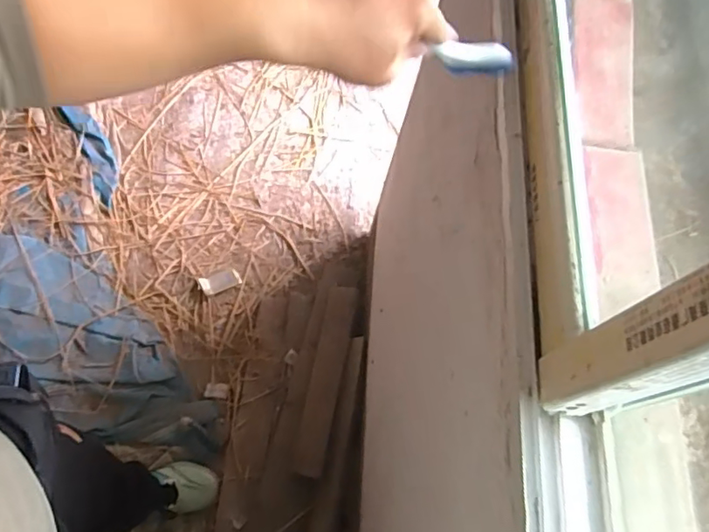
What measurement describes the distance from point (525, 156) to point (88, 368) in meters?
1.217

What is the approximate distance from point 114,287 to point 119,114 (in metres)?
0.577

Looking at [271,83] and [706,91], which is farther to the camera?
[706,91]

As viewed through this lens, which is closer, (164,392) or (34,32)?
(34,32)

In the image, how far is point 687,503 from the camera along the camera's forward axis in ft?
1.396

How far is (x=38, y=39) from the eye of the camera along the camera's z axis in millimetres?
334

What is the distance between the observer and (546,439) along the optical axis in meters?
0.419

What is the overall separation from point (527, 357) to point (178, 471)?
3.444 feet

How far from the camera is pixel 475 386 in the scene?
3.534 ft

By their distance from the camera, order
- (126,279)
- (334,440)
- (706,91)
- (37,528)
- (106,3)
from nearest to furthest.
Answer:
1. (106,3)
2. (37,528)
3. (334,440)
4. (126,279)
5. (706,91)

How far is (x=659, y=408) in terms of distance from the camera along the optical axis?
0.450 metres

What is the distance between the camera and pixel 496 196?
533 millimetres

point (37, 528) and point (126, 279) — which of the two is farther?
point (126, 279)

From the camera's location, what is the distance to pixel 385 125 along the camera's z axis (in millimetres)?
1750

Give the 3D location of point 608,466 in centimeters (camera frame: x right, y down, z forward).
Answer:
(18.5, 14.7, 41.8)

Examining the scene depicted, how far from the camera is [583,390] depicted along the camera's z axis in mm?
370

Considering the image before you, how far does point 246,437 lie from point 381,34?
3.661 ft

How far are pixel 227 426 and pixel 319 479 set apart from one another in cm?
25.9

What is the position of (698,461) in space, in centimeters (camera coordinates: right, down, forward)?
(87.9, 50.6, 148.6)

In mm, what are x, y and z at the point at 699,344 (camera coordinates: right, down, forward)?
(161, 37, 273)

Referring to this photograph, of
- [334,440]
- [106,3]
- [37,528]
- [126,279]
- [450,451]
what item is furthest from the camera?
[126,279]

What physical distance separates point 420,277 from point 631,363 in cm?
81.0

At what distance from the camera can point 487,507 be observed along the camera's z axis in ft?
3.184
